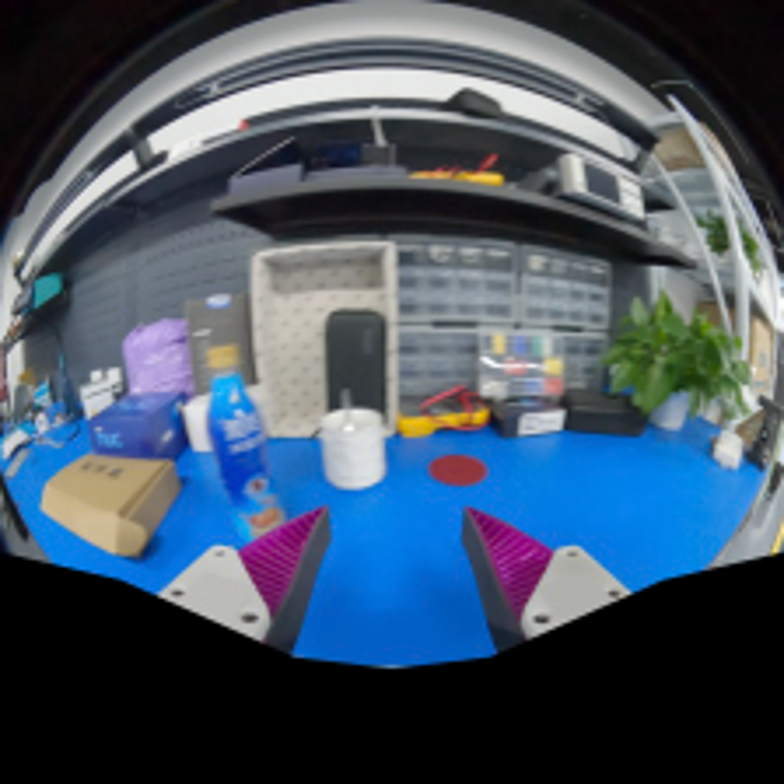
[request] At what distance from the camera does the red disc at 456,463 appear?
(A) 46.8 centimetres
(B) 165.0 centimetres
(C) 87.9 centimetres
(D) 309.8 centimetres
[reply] A
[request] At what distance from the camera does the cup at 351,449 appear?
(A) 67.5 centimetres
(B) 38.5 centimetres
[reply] B
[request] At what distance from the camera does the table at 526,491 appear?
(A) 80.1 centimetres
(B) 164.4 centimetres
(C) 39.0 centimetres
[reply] C
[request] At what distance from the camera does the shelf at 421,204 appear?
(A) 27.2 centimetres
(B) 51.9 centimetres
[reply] B
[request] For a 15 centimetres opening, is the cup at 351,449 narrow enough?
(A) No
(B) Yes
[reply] B
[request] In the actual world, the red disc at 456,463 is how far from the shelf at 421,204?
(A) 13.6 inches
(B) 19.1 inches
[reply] B
